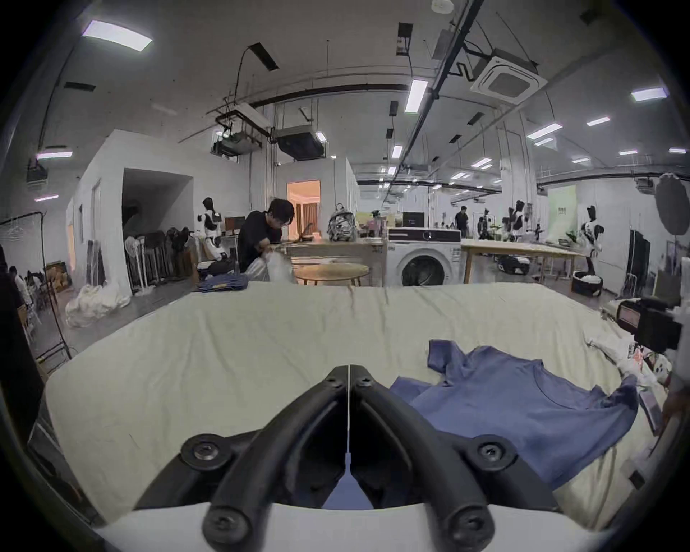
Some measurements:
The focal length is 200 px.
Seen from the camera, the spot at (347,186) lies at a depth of 6.31 m.
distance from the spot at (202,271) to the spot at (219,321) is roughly 3.45 m
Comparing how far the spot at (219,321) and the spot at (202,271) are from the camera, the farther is the spot at (202,271).
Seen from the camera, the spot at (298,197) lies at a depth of 6.96 m.
